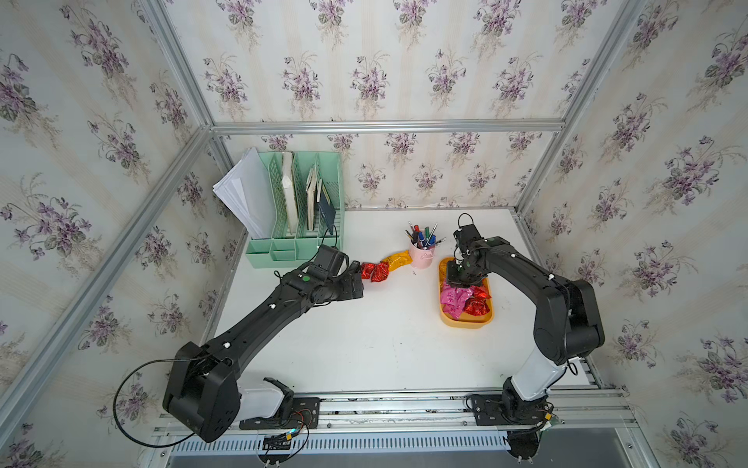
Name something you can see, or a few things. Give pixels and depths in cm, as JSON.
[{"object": "pens in cup", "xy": [426, 240], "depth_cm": 101.4}, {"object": "green desk file organizer", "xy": [306, 192], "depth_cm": 99.9}, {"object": "tan worn-edge book", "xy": [310, 188], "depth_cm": 100.1}, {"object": "dark blue book", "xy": [325, 204], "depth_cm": 112.7}]
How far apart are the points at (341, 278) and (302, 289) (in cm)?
19.2
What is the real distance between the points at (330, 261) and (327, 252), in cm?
2.4
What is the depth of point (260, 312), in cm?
50.1
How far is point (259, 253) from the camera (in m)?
1.041
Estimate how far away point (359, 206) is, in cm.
126.8
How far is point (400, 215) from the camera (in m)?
1.286
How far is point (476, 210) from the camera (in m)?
1.256
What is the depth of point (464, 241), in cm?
77.9
